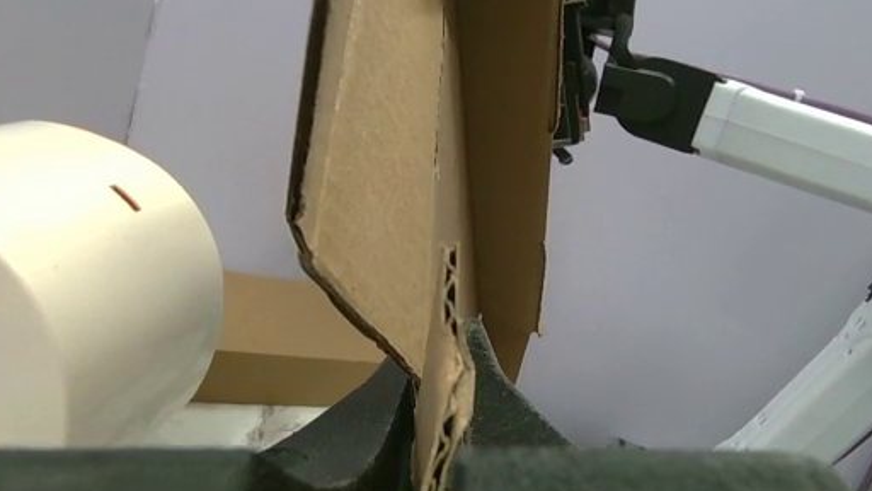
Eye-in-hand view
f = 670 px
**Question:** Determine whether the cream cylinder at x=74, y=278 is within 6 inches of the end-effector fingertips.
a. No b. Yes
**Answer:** a

